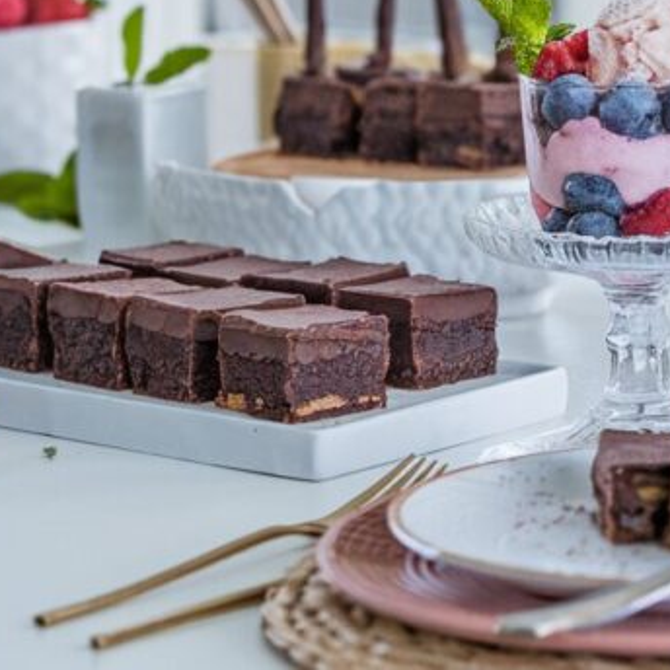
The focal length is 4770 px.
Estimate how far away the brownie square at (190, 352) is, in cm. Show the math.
Endpoints: (127, 312), (301, 304)
Actual span ~ 6.9 cm
Span in the image = sqrt((301 - 127)**2 + (312 - 304)**2) = 174 px
Distance from the camera = focal length * actual span / span in the image = 4770 * 6.9 / 174 = 189.2 cm
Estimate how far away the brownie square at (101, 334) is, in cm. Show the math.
Endpoints: (48, 288), (193, 288)
Actual span ~ 5.8 cm
Span in the image = 193 - 48 = 145 px
Distance from the camera = focal length * actual span / span in the image = 4770 * 5.8 / 145 = 190.8 cm
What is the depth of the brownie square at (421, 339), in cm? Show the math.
Endpoints: (335, 301), (498, 301)
Actual span ~ 6.5 cm
Span in the image = 498 - 335 = 163 px
Distance from the camera = focal length * actual span / span in the image = 4770 * 6.5 / 163 = 190.2 cm
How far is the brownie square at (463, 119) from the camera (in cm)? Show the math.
Endpoints: (414, 125), (523, 125)
Actual span ~ 4.9 cm
Span in the image = 523 - 414 = 109 px
Distance from the camera = focal length * actual span / span in the image = 4770 * 4.9 / 109 = 214.4 cm
